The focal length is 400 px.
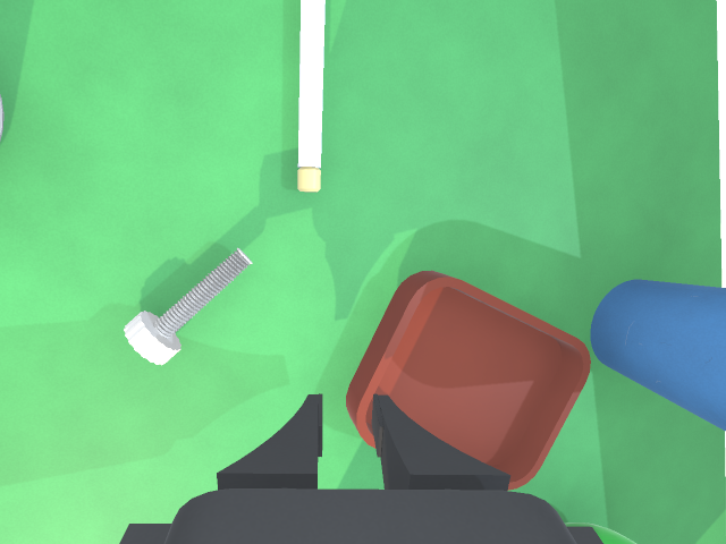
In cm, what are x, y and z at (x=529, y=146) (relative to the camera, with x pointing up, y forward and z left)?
(5.4, 18.0, -7.0)

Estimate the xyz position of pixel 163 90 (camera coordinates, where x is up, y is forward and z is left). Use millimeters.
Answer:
(63, 131, 69)

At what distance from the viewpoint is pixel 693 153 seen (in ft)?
0.685

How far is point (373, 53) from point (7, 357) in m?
0.173

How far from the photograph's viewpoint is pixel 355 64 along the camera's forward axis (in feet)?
0.493

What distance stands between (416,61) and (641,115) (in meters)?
0.112

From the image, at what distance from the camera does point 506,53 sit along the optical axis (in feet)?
0.554

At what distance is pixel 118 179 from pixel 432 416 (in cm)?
16.1

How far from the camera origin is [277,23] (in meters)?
0.139

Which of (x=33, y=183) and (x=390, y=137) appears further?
(x=390, y=137)

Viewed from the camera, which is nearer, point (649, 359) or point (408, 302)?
point (408, 302)

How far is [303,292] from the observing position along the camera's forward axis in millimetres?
159

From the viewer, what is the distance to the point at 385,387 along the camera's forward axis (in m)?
0.174

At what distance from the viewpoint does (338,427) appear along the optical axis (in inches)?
6.85

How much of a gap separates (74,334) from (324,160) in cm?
11.3

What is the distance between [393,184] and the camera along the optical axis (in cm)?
16.3
